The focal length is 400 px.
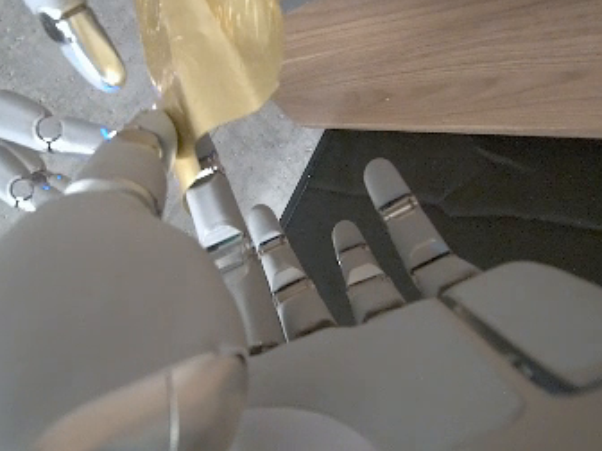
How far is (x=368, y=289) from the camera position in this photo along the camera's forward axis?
0.143 meters

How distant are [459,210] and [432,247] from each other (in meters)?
0.424

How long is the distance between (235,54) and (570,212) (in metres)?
0.429

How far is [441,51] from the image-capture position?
443 mm

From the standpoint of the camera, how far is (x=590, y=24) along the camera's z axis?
1.084ft

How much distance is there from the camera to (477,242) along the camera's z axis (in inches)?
19.34

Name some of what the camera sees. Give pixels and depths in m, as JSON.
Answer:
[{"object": "envelope", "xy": [210, 8], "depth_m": 0.116}]

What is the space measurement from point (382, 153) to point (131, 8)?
518mm

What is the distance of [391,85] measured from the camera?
552 millimetres

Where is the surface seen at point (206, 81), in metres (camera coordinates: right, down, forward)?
(-0.028, -0.039, 0.116)

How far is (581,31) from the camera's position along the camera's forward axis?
0.339m

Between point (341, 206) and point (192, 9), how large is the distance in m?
0.624

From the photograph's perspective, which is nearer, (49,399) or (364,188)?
(49,399)

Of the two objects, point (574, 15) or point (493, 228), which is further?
point (493, 228)

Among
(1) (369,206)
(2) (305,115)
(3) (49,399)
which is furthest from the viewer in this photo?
(2) (305,115)

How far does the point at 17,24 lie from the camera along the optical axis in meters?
0.622

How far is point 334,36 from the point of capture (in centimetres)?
52.6

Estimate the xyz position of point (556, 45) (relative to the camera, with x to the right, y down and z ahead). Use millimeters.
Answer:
(213, -140, 362)
